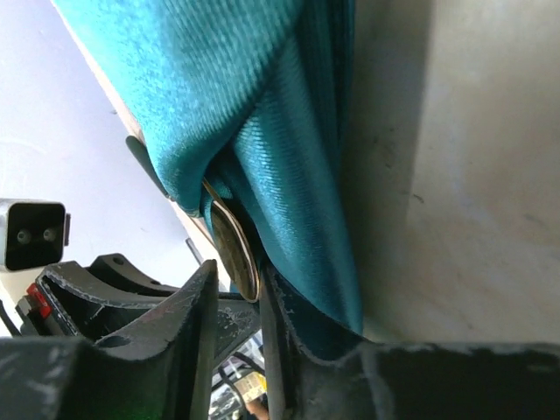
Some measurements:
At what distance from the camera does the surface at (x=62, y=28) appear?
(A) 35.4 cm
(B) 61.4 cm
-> A
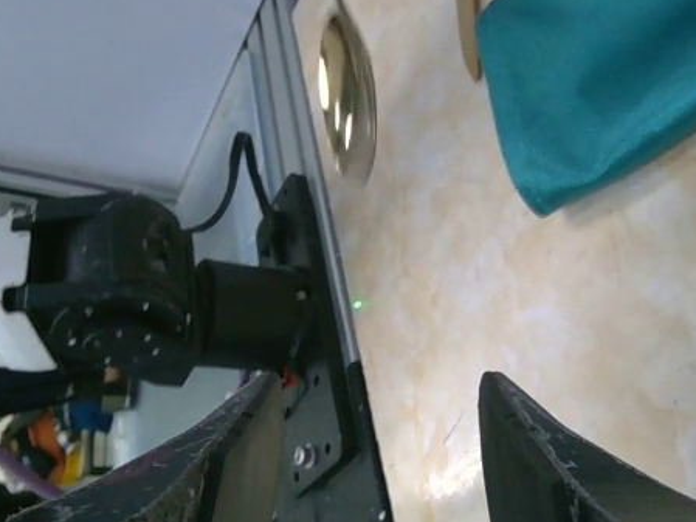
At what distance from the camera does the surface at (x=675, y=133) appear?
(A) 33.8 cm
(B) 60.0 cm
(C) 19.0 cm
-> C
